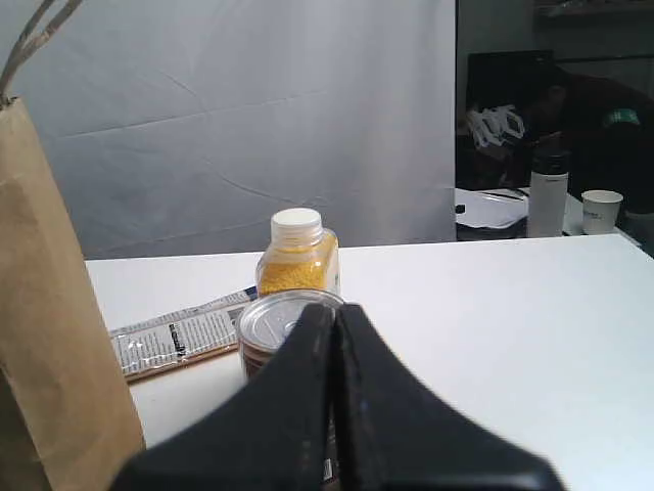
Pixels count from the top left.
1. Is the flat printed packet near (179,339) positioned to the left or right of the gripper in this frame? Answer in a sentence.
In this image, the flat printed packet near (179,339) sits on the gripper's left.
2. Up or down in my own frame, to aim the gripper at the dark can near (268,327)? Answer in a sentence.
In gripper coordinates, the vertical direction toward the dark can near (268,327) is down.
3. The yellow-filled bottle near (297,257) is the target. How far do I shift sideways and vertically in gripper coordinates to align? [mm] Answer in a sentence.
In gripper coordinates, pointing the fingers straight at the yellow-filled bottle near (297,257) calls for a shift of 20 millimeters to the left and 83 millimeters down.
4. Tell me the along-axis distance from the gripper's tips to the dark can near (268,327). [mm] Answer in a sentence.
The forward distance from the fingertips along the tool axis to the dark can near (268,327) is 175 millimeters.
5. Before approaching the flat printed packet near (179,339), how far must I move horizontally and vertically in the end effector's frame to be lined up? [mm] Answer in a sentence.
To line the gripper up with the flat printed packet near (179,339) in its own frame, it should move 139 millimeters to the left and 199 millimeters down.
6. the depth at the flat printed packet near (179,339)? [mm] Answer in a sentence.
The flat printed packet near (179,339) appears at a camera distance of 487 millimeters.
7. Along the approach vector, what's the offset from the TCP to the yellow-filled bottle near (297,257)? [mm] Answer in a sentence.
Projected onto the approach axis, the distance from the fingertips to the yellow-filled bottle near (297,257) comes to 250 millimeters.
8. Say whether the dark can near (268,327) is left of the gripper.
yep
